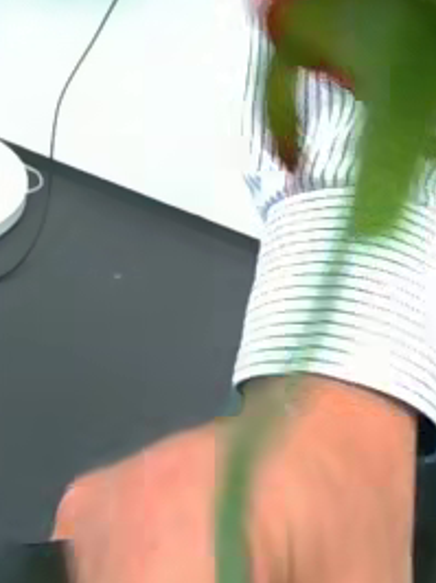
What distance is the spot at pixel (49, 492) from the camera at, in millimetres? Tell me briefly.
The spot at pixel (49, 492) sits 1454 mm from the camera.
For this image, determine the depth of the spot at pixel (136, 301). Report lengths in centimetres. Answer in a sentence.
The z-distance from the camera to the spot at pixel (136, 301) is 185.3 cm.
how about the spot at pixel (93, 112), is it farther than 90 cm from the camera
Yes.
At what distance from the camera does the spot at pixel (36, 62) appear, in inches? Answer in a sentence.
The spot at pixel (36, 62) appears at a camera distance of 79.2 in.
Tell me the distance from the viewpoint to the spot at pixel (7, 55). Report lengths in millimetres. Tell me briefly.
The depth of the spot at pixel (7, 55) is 2028 mm.
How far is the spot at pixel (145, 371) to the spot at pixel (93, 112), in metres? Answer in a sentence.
The Euclidean distance from the spot at pixel (145, 371) to the spot at pixel (93, 112) measures 0.691 m.
